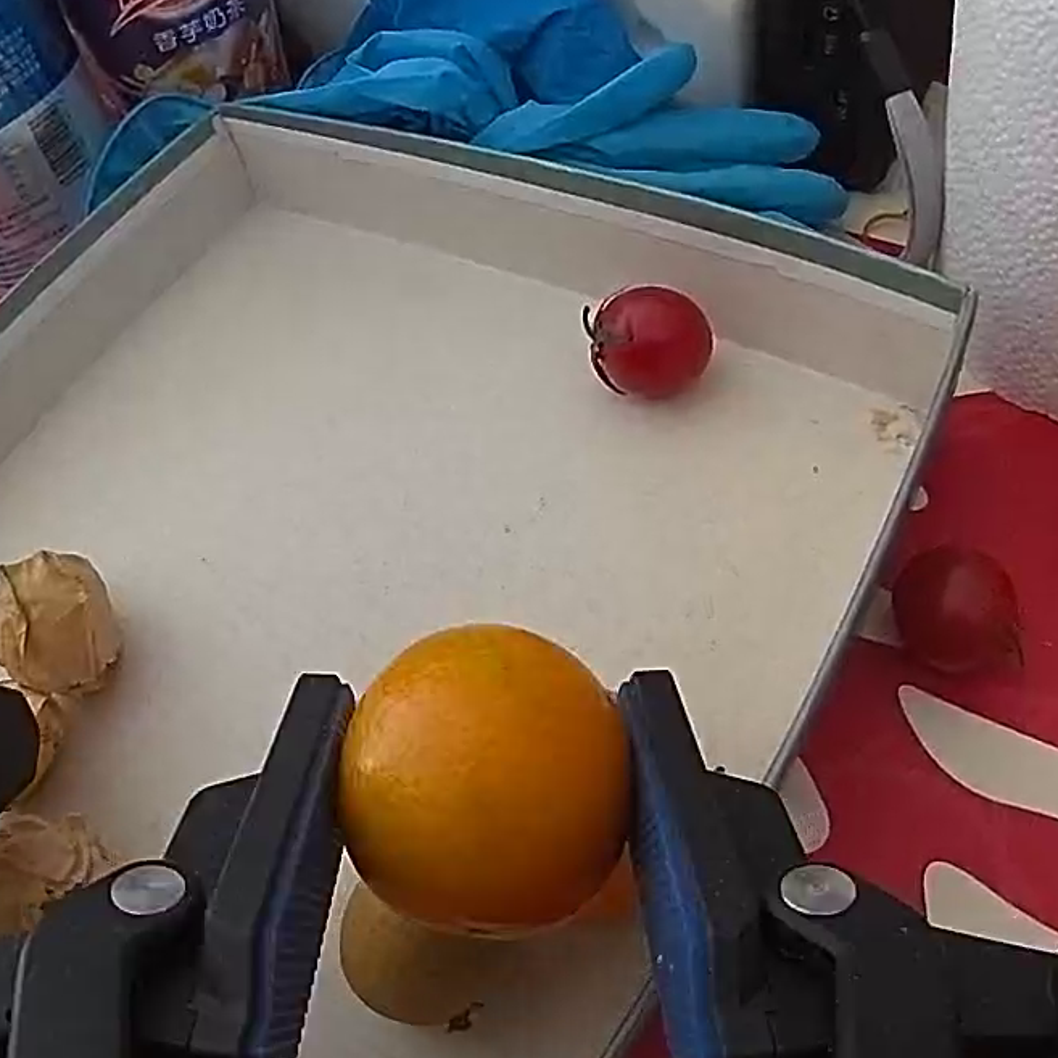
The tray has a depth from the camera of 0.235 meters.
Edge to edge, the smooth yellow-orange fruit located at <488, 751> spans 0.030 meters.
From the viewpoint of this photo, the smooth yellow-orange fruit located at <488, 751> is 0.094 meters away.
